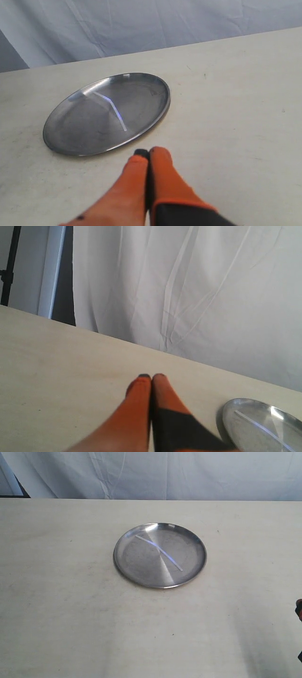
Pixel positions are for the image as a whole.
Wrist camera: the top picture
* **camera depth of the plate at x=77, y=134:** 460 millimeters.
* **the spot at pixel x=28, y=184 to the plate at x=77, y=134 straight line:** 114 millimeters.
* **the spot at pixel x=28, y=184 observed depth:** 396 millimeters.
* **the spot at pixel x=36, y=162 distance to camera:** 432 millimeters.
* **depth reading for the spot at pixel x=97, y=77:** 644 millimeters.
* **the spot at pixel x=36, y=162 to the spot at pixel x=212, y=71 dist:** 381 millimeters.
